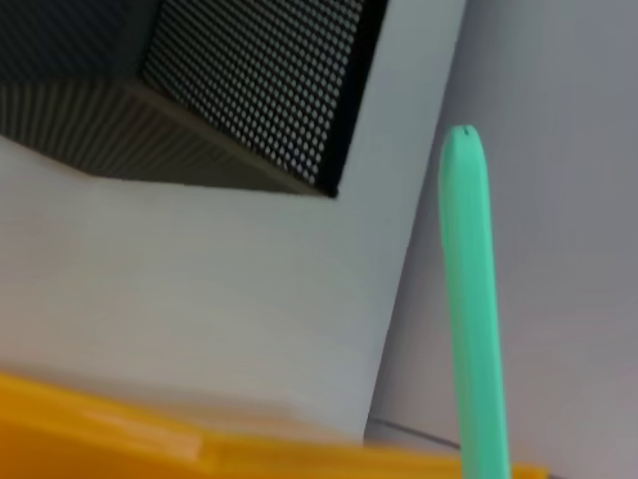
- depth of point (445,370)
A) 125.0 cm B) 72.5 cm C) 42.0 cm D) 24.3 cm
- C)
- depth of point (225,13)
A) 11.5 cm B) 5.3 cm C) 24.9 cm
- C)
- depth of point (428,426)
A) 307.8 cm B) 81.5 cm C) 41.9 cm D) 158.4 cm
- C)
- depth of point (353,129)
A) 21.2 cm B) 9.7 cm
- A)
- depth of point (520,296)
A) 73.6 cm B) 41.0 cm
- B)
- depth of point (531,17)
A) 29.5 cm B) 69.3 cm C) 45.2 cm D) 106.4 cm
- C)
